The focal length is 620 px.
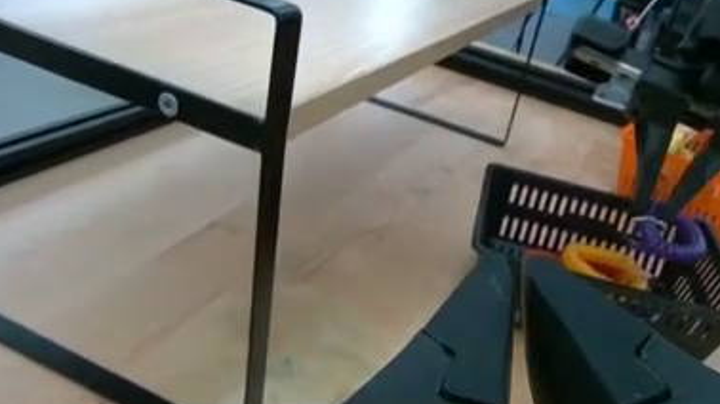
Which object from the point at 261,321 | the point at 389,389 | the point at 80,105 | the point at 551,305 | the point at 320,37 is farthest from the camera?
the point at 80,105

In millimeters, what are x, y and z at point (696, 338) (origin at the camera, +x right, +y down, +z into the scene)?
(180, 74, 311)

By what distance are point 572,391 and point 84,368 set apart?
26.6cm

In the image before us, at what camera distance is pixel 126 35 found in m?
0.230

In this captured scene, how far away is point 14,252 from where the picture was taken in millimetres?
354

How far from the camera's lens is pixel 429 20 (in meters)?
0.336

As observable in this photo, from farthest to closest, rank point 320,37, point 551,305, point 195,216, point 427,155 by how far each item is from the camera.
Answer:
point 427,155
point 195,216
point 320,37
point 551,305

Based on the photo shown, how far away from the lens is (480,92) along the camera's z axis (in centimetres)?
70.6

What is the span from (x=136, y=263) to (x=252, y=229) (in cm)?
7.1

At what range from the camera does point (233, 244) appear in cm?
38.6

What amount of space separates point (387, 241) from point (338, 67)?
0.191 metres

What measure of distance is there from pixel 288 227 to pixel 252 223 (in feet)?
0.074

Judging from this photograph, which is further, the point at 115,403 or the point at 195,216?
the point at 195,216

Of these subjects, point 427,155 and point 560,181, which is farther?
point 427,155

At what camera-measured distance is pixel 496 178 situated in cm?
40.3

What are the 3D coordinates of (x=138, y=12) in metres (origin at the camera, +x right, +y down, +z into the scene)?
(-0.086, -0.075, 0.255)

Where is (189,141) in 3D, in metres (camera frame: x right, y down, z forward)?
(-0.127, -0.047, 0.492)

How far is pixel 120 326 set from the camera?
12.53 inches

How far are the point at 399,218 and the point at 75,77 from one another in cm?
26.0

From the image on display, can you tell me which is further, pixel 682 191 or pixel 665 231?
pixel 665 231

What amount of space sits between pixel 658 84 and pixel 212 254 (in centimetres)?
27.6

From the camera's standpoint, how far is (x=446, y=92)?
2.251 feet

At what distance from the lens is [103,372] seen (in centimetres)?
29.2
